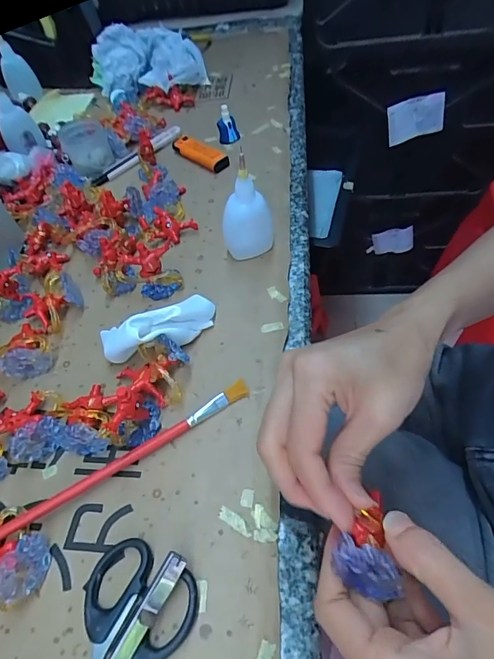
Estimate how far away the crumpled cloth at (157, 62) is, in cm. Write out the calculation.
Edge pixels: (92, 63), (204, 63)
Real span ≈ 15.8 cm
Apparent span = 204 - 92 = 112 px
Focal length ≈ 420 px
Distance from the camera = focal length × real span / apparent span = 420 × 15.8 / 112 = 59.2 cm
